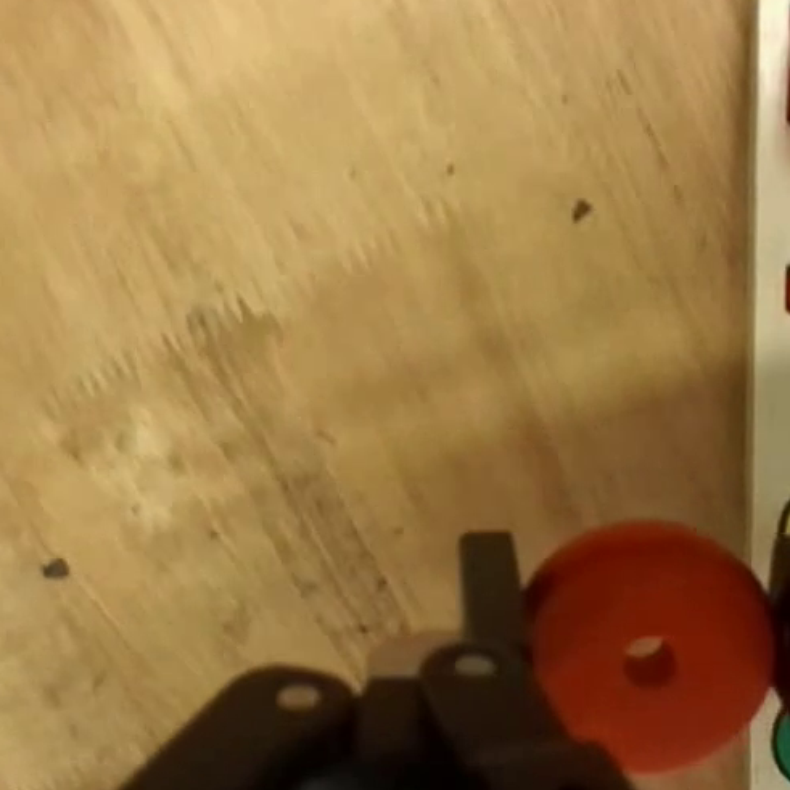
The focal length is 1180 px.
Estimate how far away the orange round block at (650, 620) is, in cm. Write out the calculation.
Real size ≈ 3.5 cm
Edges: (639, 523), (667, 768)
Size in the image = √((667 − 639)² + (768 − 523)²) = 247 px
Depth = focal length × real size ÷ size in the image = 1180 × 3.5 ÷ 247 = 16.7 cm
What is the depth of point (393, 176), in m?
0.24
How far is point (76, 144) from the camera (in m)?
0.25
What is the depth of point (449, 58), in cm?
23.6
